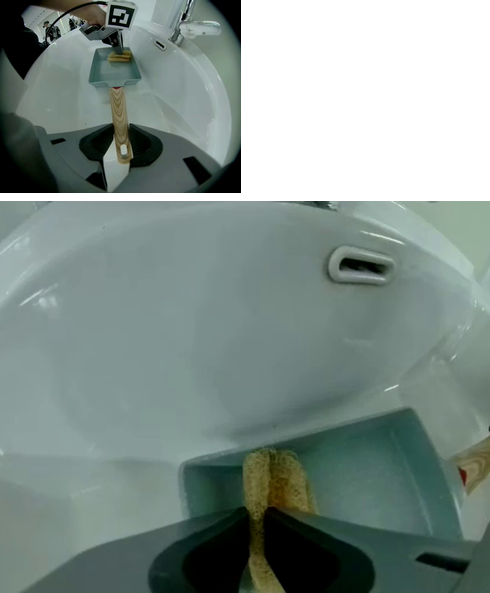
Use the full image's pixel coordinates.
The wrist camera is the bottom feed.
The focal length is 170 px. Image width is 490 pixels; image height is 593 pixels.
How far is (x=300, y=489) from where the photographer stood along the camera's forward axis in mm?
102

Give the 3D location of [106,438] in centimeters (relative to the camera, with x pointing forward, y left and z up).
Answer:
(8.8, 8.5, -2.2)

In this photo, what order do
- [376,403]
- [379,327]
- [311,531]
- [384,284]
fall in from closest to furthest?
1. [311,531]
2. [384,284]
3. [379,327]
4. [376,403]

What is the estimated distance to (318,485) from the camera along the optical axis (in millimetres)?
115

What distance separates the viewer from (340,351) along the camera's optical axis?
11.1 centimetres

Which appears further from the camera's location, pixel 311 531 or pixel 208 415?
pixel 208 415

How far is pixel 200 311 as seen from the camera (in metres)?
0.07

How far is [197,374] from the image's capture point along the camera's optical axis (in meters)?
0.09

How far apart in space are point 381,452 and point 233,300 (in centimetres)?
16.6

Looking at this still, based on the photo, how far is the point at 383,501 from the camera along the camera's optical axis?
10.3 centimetres

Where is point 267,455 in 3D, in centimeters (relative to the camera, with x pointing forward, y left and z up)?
(10.7, -1.4, -3.8)

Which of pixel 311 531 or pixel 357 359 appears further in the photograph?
pixel 357 359

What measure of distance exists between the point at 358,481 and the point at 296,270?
150 millimetres

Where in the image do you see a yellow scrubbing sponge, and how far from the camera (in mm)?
(272, 500), 97 mm

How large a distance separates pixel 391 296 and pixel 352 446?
4.76 inches

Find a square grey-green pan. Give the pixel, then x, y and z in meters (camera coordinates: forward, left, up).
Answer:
(376,474), at (0.117, -0.114, -0.064)

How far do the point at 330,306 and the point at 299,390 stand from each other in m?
0.06

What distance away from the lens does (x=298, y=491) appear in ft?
0.33

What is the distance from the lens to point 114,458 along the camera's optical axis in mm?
100
